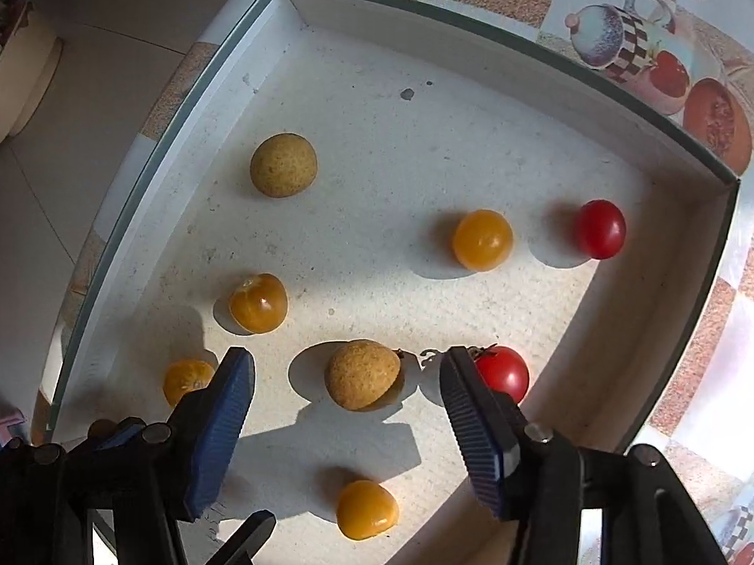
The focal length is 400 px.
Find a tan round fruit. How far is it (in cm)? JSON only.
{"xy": [360, 374], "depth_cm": 12.2}
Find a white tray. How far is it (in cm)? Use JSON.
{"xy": [601, 100], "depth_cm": 10.7}
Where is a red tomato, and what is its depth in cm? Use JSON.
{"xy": [504, 374], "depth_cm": 11.3}
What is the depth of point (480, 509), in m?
0.12
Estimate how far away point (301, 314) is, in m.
0.16
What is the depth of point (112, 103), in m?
1.12
